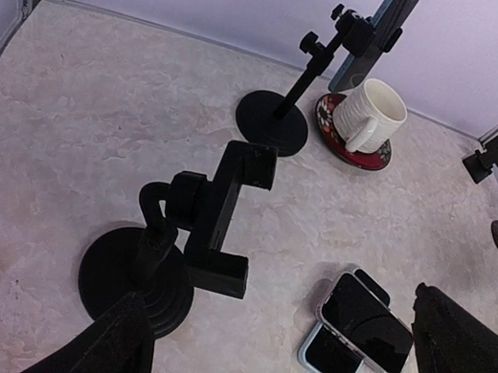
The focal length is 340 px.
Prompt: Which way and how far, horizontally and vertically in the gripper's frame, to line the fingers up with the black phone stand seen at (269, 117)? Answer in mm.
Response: You'd move 11 millimeters to the left and 90 millimeters down.

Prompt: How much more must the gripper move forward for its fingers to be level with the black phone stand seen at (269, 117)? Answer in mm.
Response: 387 millimeters.

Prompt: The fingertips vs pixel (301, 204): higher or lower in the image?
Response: In the image, the fingertips appear lower than pixel (301, 204).

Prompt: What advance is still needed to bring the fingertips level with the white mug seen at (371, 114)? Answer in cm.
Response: 40 centimeters.

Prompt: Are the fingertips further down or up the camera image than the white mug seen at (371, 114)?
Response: In the camera image, the fingertips appear further down.

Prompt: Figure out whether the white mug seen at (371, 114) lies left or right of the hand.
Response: Right.

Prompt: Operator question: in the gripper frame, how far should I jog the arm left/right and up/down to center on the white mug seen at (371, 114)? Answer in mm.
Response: To center the white mug seen at (371, 114) on the tool axis, the gripper moves 140 millimeters to the right and 89 millimeters down.

